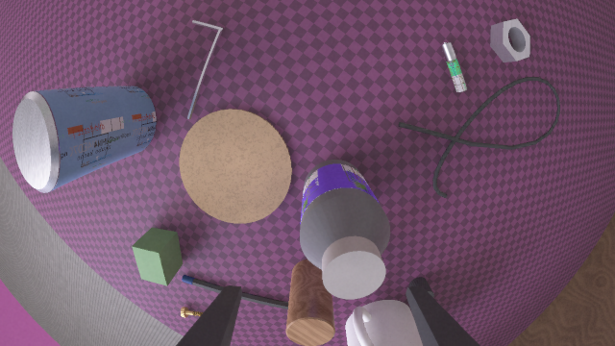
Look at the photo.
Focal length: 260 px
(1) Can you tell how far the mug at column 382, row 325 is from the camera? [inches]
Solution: From where the picture was taken, the mug at column 382, row 325 is about 9.0 in away.
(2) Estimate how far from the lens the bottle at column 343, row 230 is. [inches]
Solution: Measured from the camera, the bottle at column 343, row 230 is 4.9 in away.
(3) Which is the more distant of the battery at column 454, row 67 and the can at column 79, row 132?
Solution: Comparing the can at column 79, row 132 and the battery at column 454, row 67, the more distant object is the battery.
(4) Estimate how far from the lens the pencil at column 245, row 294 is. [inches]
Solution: The z-distance from the camera to the pencil at column 245, row 294 is 10.1 in.
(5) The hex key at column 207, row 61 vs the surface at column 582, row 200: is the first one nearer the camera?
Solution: Yes.
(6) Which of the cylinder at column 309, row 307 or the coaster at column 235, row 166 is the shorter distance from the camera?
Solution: Of the cylinder at column 309, row 307 and the coaster at column 235, row 166, the one in front from the camera's view is the cylinder.
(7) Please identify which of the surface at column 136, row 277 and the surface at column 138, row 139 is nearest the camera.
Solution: In the comparison between the surface at column 136, row 277 and the surface at column 138, row 139, the closer to the camera is the surface at column 138, row 139.
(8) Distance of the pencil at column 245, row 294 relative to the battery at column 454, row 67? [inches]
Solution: The real-world distance between the battery at column 454, row 67 and the pencil at column 245, row 294 is approximately 12.0 in.
